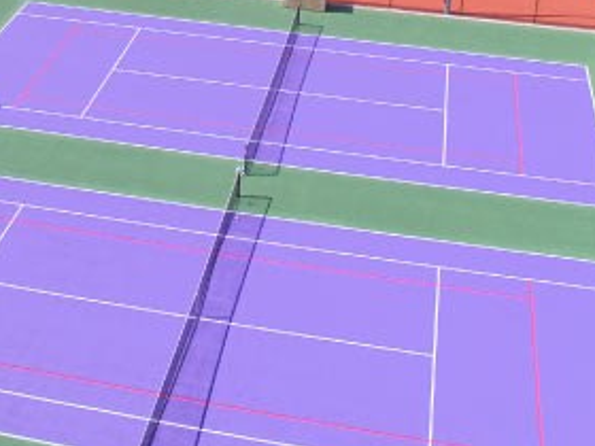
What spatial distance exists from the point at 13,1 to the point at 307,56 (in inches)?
436

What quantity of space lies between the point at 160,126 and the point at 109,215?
5619 mm

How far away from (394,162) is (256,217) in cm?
551

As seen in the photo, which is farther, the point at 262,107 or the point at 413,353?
the point at 262,107

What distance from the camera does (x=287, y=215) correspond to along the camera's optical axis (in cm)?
3577

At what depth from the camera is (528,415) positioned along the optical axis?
2893 centimetres

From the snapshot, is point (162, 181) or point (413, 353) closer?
point (413, 353)

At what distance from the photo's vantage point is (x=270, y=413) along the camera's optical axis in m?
28.2

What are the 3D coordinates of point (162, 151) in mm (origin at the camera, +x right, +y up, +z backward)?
(-3827, 2018, -38522)

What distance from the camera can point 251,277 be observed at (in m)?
32.8

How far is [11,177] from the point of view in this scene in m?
36.4

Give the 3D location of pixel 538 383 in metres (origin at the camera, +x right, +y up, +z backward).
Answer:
(5.13, -3.43, -30.01)

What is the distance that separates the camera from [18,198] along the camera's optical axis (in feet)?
116

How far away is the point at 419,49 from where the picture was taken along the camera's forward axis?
4714cm

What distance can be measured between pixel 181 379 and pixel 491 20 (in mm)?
25733

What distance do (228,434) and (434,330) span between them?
6.30m

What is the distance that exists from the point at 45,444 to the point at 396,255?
37.2ft

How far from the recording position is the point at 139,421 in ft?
90.8

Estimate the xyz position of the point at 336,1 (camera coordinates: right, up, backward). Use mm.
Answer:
(1440, 8239, -50812)

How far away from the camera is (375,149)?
39.7 meters
